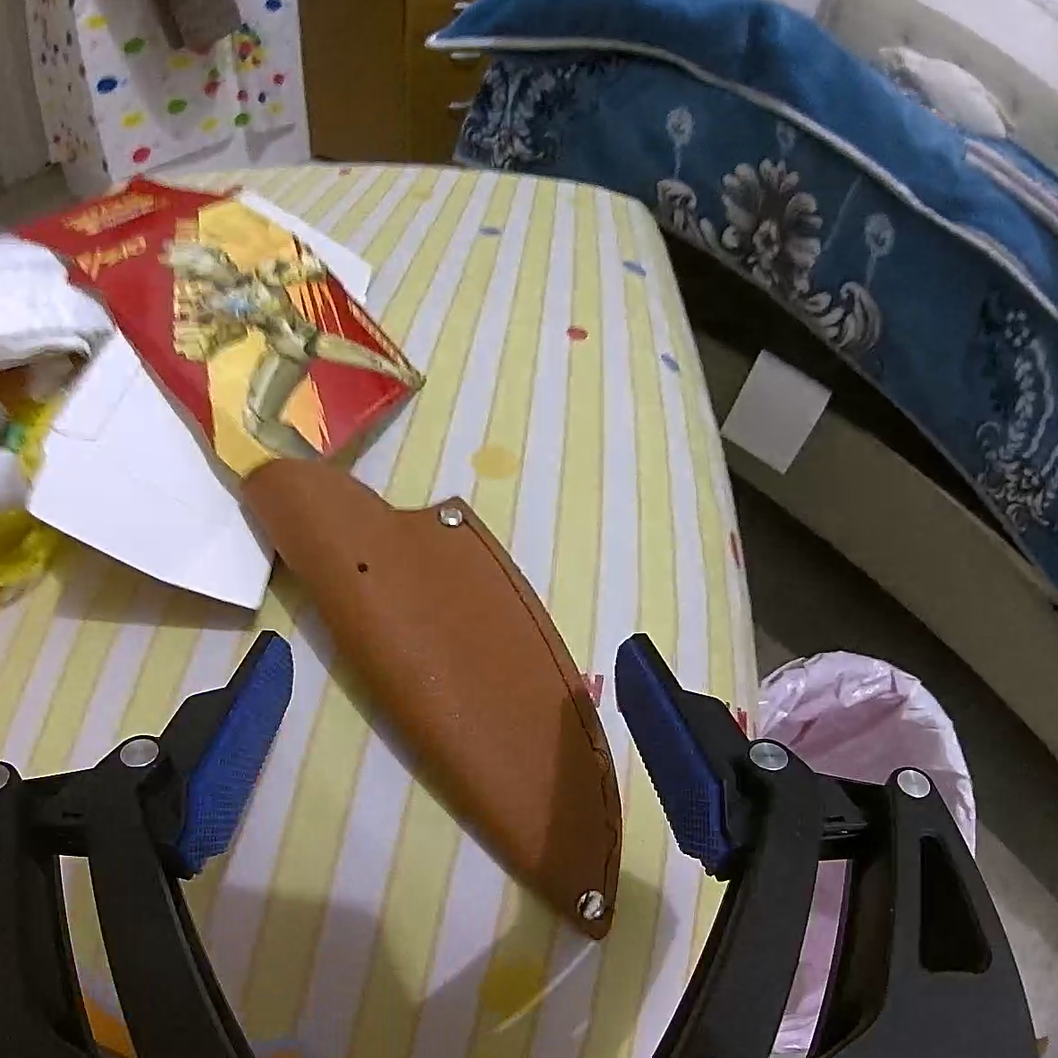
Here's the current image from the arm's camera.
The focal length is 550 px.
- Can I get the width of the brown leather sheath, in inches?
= 2.0
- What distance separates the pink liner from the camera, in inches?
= 12.0
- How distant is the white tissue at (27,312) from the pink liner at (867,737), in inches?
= 21.2
